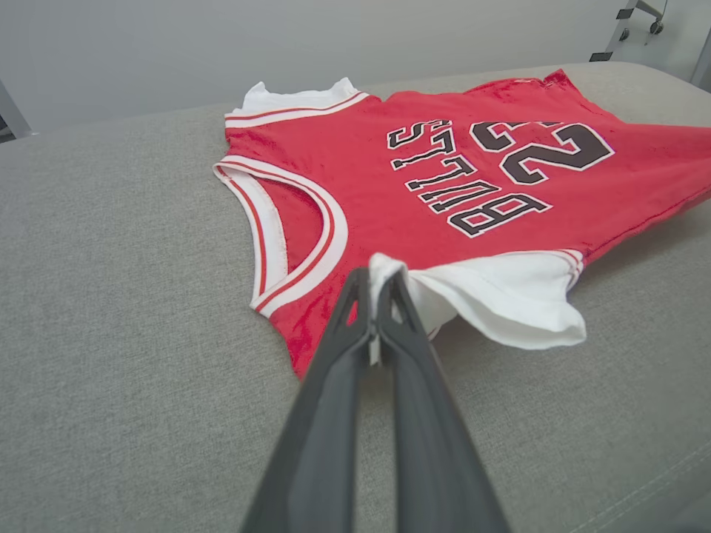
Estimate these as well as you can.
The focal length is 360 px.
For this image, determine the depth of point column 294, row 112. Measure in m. 0.372 m
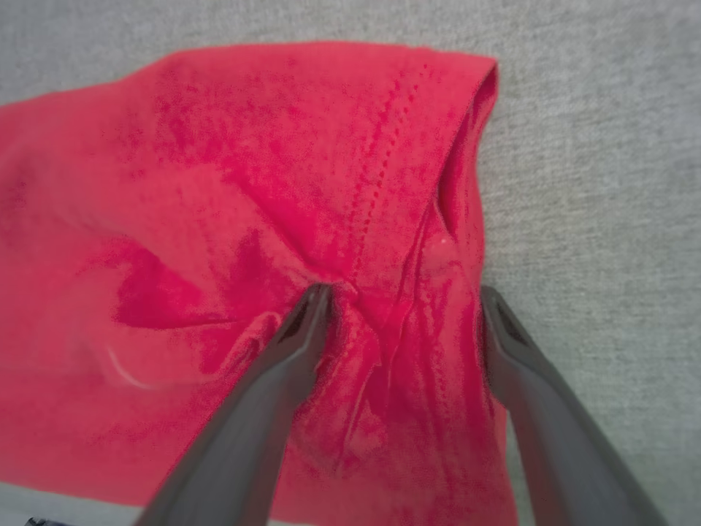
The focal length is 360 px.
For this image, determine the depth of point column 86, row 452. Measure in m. 0.143 m
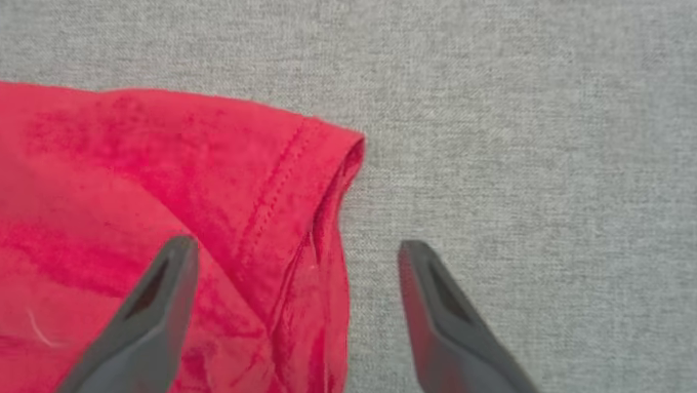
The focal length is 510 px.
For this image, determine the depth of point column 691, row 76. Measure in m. 0.171 m
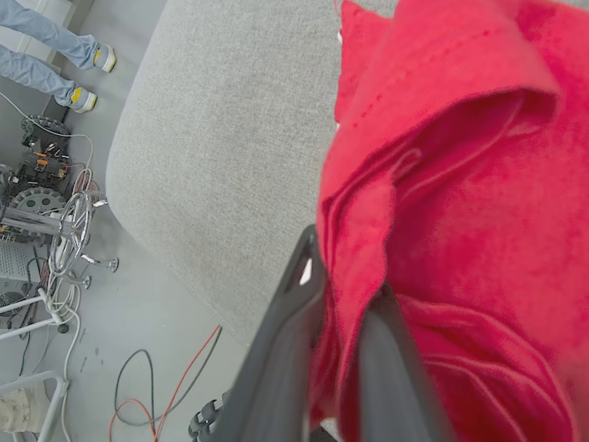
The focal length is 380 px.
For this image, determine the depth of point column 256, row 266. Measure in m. 0.239 m
